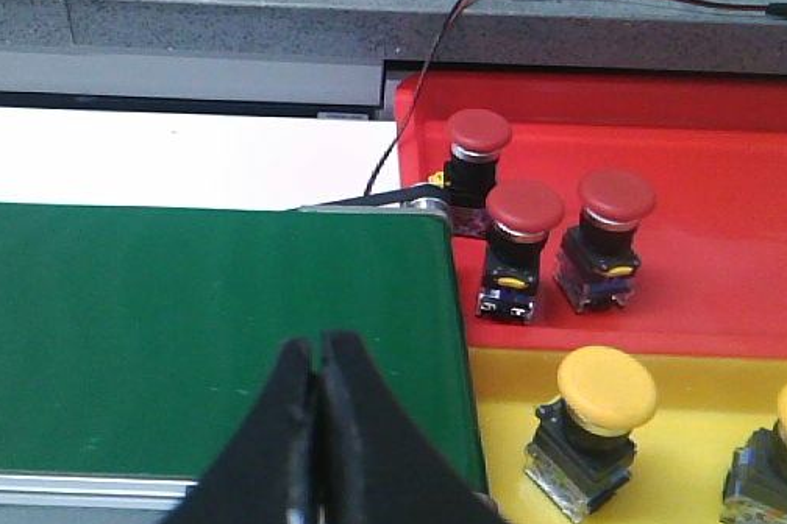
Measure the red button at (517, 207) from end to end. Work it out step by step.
Real span ≈ 3.7 cm
Endpoints: (487, 207), (562, 207)
Apparent span = 562 − 487 = 75 px
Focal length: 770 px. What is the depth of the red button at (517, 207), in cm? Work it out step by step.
Depth = focal length × real span / apparent span = 770 × 3.7 / 75 = 38.0 cm
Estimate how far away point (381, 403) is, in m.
0.09
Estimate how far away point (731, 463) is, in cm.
34.3
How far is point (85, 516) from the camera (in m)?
0.29
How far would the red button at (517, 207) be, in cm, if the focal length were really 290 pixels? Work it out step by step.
Depth = focal length × real span / apparent span = 290 × 3.7 / 75 = 14.3 cm
